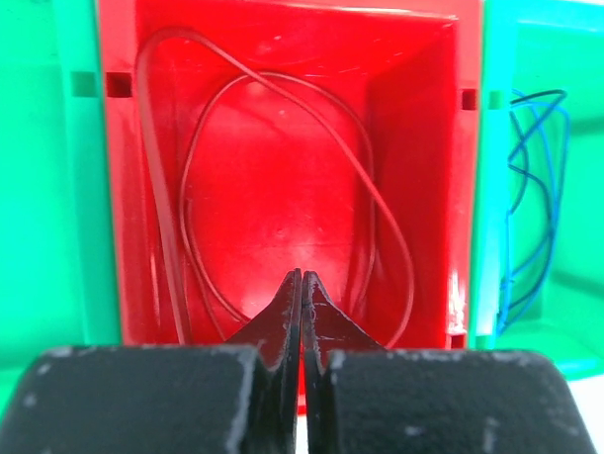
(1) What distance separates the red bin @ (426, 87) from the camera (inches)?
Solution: The depth is 5.8 inches.
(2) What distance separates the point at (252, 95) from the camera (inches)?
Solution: The depth is 7.4 inches.
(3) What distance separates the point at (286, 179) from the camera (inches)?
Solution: The depth is 7.7 inches.
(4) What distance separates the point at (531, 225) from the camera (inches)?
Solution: The depth is 9.1 inches.
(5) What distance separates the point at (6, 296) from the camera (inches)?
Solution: The depth is 7.0 inches.
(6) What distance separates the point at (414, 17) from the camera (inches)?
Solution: The depth is 4.9 inches.
